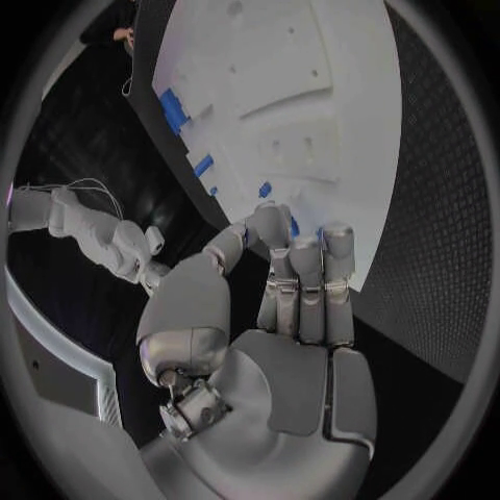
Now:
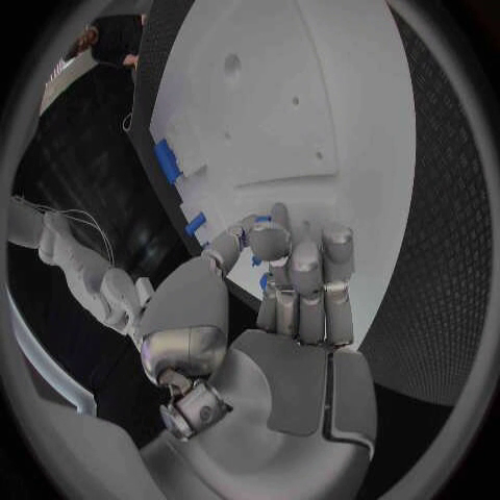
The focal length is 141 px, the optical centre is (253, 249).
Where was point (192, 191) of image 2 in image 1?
[197, 136]
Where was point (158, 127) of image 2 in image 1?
[162, 81]
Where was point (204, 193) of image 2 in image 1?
[210, 134]
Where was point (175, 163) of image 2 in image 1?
[181, 109]
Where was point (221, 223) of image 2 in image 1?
[227, 160]
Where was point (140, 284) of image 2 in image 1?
[149, 233]
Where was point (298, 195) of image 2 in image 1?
[299, 114]
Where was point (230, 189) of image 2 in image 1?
[236, 122]
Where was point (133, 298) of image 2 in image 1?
[144, 245]
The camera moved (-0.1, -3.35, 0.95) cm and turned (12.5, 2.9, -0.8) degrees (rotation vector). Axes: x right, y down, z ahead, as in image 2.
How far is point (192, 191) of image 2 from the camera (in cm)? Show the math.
Match in image 1: (197, 136)
Lens distortion: too large to triangulate
Estimated depth: about 23.3 cm
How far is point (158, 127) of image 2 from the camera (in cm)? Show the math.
Match in image 1: (162, 81)
Lens distortion: too large to triangulate
Estimated depth: about 18.2 cm
